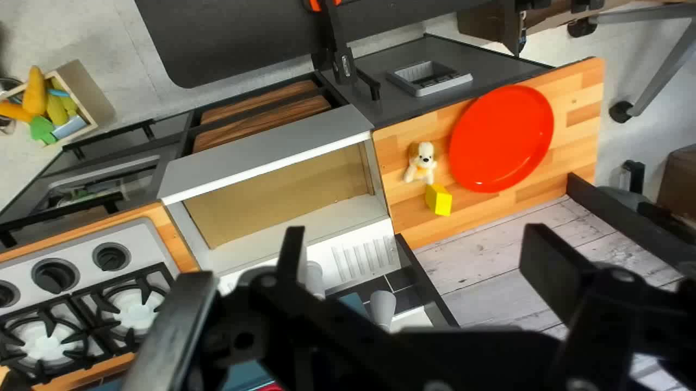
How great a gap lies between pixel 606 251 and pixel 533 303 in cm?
14.5

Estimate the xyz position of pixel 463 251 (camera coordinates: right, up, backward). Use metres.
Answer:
(0.203, -0.098, -0.696)

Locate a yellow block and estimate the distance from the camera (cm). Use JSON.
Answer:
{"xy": [439, 199], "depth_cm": 64.3}

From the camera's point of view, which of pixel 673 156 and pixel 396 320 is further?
pixel 673 156

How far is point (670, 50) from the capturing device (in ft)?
4.251

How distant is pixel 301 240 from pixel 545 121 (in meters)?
0.615

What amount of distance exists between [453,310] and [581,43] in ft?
3.449

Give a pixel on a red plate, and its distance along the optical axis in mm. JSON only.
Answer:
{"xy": [499, 138], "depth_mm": 643}

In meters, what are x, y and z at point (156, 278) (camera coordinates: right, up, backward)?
(-0.287, -0.126, -0.601)

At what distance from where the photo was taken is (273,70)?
104.8cm

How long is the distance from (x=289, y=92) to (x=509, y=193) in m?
0.562

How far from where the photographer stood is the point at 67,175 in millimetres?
804

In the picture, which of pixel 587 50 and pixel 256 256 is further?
pixel 587 50

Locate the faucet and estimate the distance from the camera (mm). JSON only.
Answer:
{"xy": [382, 308], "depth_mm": 564}

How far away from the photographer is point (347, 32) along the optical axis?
0.425 m

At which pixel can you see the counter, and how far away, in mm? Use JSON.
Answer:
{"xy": [576, 130], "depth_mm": 680}

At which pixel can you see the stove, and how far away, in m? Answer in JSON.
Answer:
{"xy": [140, 239], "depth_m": 0.573}

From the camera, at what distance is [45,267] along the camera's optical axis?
1.816 feet

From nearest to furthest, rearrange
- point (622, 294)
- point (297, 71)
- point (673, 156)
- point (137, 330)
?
point (622, 294)
point (137, 330)
point (297, 71)
point (673, 156)

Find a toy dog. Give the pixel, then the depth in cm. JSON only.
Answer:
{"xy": [421, 163], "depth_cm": 61.3}

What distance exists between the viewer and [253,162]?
615 mm

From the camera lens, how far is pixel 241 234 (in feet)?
2.430

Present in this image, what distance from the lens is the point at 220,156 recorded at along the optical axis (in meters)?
0.668
